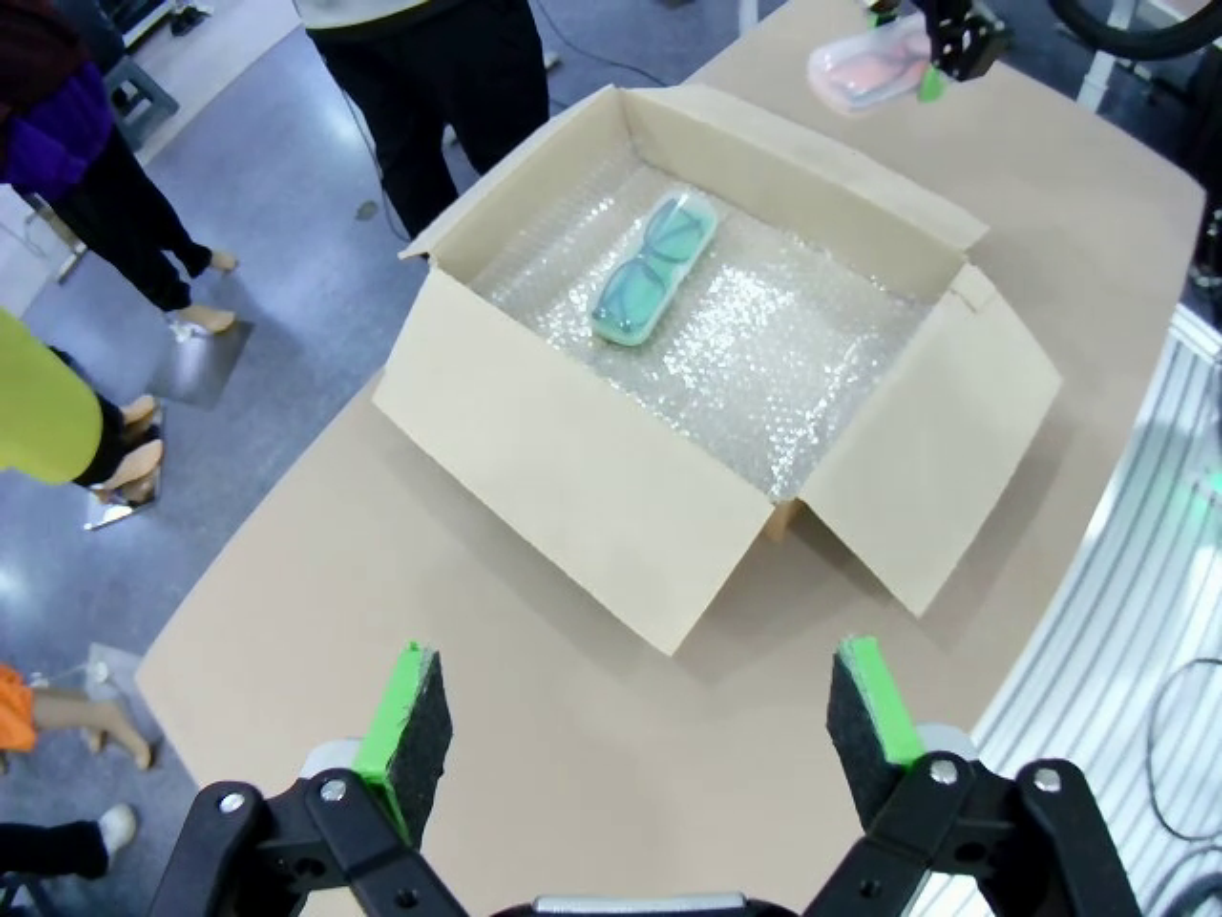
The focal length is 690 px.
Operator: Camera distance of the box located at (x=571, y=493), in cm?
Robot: Estimated at 48.5 cm.
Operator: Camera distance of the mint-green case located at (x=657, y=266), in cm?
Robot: Estimated at 59.2 cm.
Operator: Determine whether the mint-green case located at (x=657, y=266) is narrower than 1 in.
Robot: No.
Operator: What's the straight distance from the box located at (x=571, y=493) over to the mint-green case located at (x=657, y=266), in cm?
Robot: Looks like 23.3 cm.
